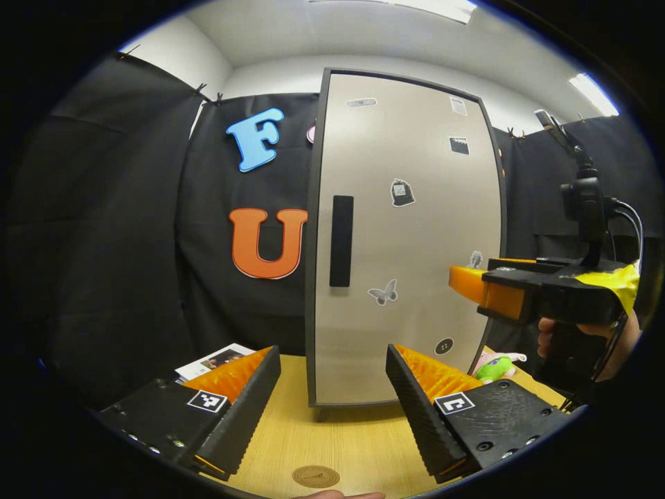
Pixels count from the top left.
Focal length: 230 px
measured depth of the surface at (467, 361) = 35.8 centimeters
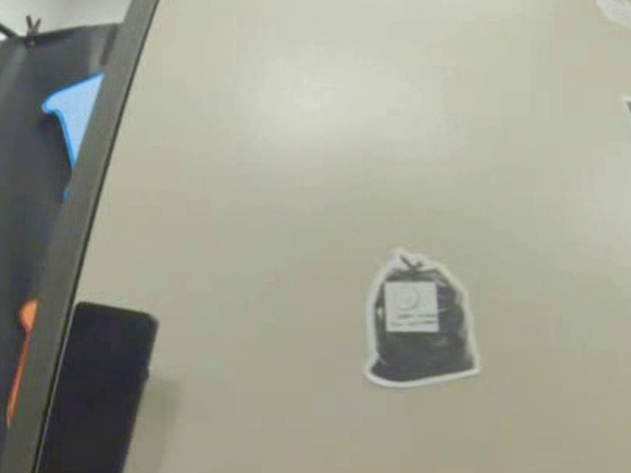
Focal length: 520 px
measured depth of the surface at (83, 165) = 19.4 centimeters
